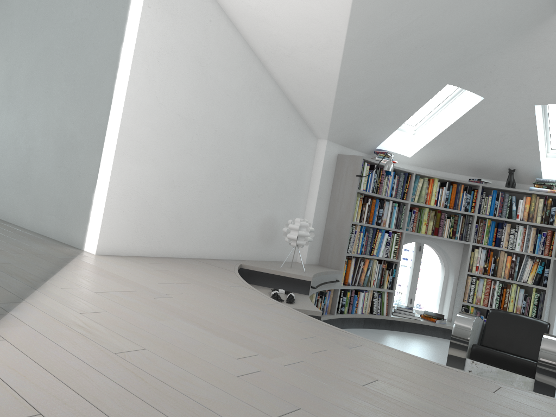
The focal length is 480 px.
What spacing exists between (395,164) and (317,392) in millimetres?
4779

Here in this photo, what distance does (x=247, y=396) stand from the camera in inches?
59.3

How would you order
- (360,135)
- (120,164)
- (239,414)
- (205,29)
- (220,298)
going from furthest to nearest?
1. (360,135)
2. (205,29)
3. (120,164)
4. (220,298)
5. (239,414)

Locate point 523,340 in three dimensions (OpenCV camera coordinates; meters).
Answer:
(2.17, 1.30, 4.25)

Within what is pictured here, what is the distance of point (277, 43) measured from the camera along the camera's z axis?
4.44 m

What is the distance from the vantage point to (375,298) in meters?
6.04

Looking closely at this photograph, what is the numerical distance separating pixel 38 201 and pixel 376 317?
13.4 feet

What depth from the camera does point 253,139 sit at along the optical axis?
485 cm

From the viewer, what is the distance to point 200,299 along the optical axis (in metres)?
2.76

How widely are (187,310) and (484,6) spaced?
354cm

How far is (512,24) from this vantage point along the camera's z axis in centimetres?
448

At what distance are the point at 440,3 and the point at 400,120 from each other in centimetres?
187

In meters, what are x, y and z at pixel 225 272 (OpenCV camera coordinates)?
(-0.43, 0.64, 3.92)

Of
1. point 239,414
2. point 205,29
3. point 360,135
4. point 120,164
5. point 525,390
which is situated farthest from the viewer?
point 360,135

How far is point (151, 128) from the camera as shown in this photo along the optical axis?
390 cm

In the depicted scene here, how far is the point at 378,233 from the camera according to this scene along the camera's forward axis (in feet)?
19.7

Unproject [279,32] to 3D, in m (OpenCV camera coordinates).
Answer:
(0.01, -1.44, 4.29)

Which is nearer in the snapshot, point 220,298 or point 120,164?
point 220,298

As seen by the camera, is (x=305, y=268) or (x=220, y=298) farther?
(x=305, y=268)

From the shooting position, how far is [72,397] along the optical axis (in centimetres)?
129

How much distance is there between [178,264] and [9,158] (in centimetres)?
227

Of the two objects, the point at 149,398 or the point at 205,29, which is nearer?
the point at 149,398

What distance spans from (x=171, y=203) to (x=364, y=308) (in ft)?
9.83
